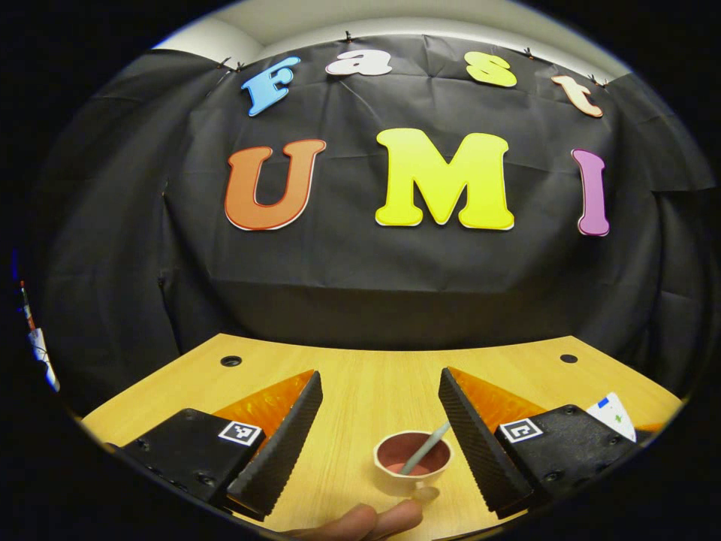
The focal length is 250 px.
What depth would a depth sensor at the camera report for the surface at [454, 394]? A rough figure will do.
0.10 metres

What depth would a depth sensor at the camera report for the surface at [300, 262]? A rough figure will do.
0.54 metres

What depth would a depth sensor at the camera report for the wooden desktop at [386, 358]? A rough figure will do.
0.49 metres

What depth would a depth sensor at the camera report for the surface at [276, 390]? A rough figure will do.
0.11 metres

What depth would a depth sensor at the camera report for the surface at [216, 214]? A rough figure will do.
0.56 metres

